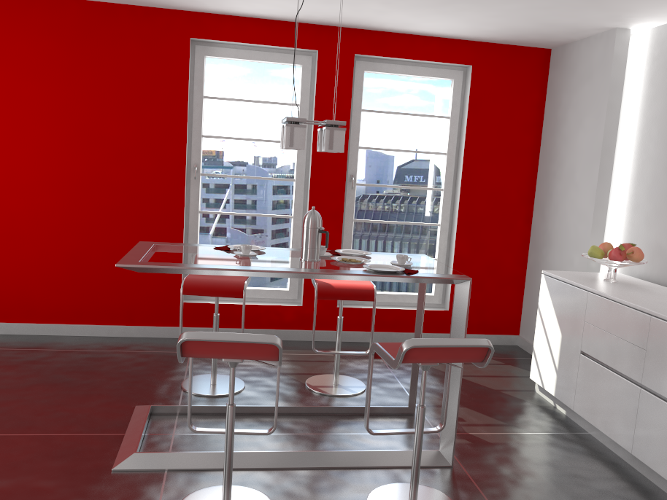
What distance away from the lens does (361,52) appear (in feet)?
17.2

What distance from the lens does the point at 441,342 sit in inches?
101

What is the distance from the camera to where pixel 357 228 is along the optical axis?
559 cm

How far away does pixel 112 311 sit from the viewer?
524cm

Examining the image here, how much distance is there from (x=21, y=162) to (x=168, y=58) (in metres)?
1.38

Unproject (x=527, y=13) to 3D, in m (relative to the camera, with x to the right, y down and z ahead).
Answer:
(1.30, -1.59, 4.36)

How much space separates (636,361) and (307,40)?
133 inches

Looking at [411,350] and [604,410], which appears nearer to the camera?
[411,350]

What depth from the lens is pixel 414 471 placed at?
9.43 feet

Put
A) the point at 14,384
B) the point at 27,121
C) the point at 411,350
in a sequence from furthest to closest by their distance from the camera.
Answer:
the point at 27,121, the point at 14,384, the point at 411,350

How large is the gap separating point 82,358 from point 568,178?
12.9 ft

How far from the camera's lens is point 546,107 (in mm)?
5547

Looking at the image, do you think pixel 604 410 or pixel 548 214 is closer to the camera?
pixel 604 410

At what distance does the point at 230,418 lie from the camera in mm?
2711

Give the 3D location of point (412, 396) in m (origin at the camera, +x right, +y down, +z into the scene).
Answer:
(0.49, 0.91, 4.01)

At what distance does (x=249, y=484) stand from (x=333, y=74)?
3382 millimetres

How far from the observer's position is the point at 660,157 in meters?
4.36

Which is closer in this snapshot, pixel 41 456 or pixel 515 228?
pixel 41 456

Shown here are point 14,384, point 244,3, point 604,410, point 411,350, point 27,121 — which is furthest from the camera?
point 27,121

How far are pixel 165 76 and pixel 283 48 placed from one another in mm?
962

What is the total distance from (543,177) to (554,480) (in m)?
2.97

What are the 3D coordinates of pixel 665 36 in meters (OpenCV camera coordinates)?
(2.24, -1.44, 4.37)

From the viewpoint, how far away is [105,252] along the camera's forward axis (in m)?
5.17
